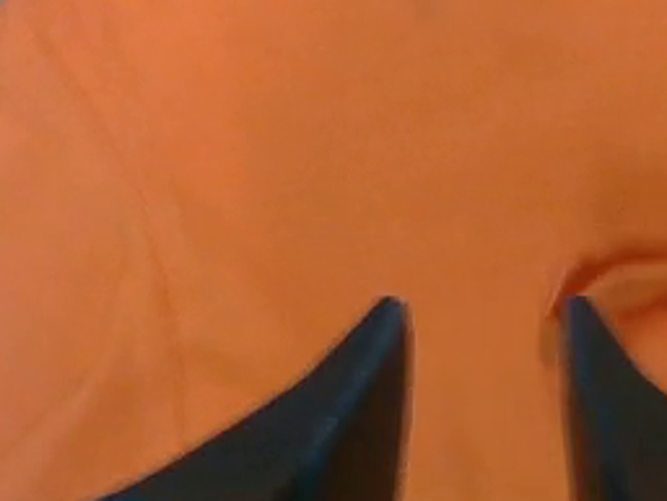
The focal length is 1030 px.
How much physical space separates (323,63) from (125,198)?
64 mm

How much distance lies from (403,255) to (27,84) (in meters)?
0.114

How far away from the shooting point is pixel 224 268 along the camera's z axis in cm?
27.7

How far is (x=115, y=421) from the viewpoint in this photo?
0.289 m

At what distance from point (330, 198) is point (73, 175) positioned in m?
0.072

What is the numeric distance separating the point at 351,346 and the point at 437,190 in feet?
0.451

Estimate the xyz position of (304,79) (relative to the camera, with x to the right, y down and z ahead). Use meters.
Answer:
(-0.007, -0.044, 0.268)

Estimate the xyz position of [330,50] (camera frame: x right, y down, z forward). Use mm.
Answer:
(0, -51, 265)

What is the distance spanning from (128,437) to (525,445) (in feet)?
0.348

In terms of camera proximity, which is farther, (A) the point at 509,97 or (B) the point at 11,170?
(B) the point at 11,170

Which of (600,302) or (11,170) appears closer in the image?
(600,302)

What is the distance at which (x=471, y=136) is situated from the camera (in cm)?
25.5

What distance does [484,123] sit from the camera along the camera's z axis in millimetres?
253

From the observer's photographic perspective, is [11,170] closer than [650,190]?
No

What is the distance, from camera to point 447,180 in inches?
10.12

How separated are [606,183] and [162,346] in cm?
12.4

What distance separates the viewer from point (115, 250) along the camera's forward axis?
0.939 ft

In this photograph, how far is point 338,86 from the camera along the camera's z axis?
26.5 centimetres

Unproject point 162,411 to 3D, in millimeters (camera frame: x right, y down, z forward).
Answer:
(-44, 42, 284)

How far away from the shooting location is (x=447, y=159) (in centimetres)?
25.7

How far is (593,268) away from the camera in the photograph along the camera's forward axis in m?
0.247
